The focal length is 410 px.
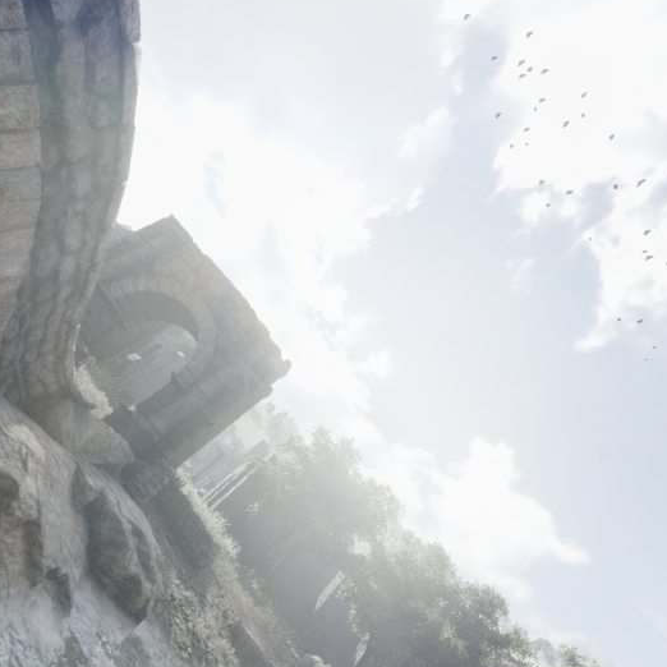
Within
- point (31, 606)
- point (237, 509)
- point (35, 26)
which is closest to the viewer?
point (35, 26)

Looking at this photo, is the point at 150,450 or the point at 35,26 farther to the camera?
the point at 150,450

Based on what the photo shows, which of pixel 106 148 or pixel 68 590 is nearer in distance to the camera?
pixel 106 148

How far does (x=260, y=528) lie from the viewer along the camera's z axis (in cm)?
2895

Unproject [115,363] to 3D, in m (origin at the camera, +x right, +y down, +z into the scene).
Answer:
(-13.91, 1.93, 27.08)

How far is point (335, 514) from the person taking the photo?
69.6ft

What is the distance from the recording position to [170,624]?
373 inches

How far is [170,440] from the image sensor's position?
543 inches

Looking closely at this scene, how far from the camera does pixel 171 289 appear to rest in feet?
50.8

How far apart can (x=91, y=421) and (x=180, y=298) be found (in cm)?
743

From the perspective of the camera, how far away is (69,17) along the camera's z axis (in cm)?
284

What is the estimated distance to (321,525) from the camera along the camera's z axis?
2017 centimetres

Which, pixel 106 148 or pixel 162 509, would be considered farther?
pixel 162 509

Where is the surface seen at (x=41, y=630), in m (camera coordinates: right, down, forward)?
(-3.96, 4.05, 5.83)

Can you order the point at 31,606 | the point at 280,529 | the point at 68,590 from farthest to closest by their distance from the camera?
the point at 280,529 → the point at 68,590 → the point at 31,606

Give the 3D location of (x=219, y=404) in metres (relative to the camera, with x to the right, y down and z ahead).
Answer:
(-3.97, 2.48, 14.55)

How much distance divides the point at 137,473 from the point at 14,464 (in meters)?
7.51

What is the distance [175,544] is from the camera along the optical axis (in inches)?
497

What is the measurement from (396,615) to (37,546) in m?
15.9

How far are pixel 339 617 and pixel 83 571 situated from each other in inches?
1303

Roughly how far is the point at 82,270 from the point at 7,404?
2923 mm

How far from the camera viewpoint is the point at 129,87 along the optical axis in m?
3.52

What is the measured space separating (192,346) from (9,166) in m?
53.9
